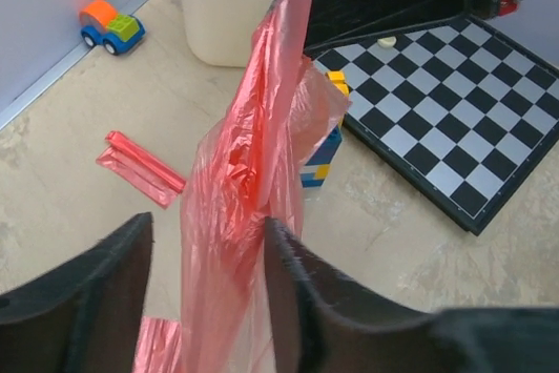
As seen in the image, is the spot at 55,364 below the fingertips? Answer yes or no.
yes
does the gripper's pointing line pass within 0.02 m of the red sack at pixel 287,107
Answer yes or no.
no
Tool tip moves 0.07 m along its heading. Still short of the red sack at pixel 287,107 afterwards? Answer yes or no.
no
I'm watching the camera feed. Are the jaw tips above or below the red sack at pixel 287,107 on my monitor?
below
